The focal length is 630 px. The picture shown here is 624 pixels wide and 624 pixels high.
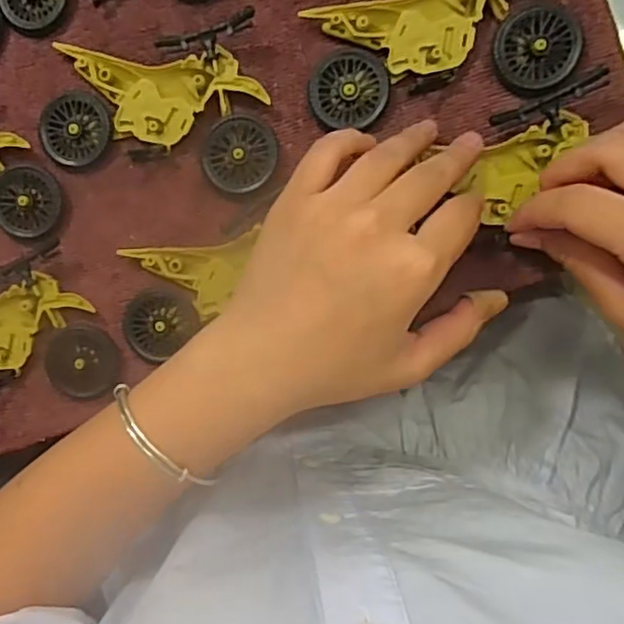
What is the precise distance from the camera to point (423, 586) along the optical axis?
8.50 inches

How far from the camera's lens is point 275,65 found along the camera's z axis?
0.999ft

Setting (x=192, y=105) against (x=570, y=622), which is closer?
(x=570, y=622)

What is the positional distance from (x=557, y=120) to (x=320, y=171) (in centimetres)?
11.4

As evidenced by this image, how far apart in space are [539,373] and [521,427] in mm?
41

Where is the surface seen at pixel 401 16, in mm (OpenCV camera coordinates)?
(39, -136, 298)

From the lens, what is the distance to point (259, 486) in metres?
0.319

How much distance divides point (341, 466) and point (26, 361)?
0.177 metres

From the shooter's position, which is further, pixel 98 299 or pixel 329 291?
pixel 98 299

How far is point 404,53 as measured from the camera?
0.301 m

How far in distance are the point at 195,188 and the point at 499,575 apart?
0.209 m

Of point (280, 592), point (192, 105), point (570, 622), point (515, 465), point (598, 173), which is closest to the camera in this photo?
point (570, 622)

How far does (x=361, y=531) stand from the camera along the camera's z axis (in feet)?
0.837

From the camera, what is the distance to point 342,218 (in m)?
0.241

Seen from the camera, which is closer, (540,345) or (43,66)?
(43,66)

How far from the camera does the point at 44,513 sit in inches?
10.30

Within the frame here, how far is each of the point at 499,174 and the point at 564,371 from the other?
0.165 meters

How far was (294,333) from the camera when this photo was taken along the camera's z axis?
242 millimetres

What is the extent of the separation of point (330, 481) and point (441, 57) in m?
0.212

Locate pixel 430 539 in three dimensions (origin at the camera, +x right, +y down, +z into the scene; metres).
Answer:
(0.042, 0.084, 0.244)

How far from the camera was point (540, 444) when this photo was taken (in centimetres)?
38.9

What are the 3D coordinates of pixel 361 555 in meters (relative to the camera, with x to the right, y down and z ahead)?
(0.016, 0.086, 0.229)

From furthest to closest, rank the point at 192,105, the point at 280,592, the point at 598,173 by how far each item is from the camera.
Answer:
1. the point at 192,105
2. the point at 598,173
3. the point at 280,592
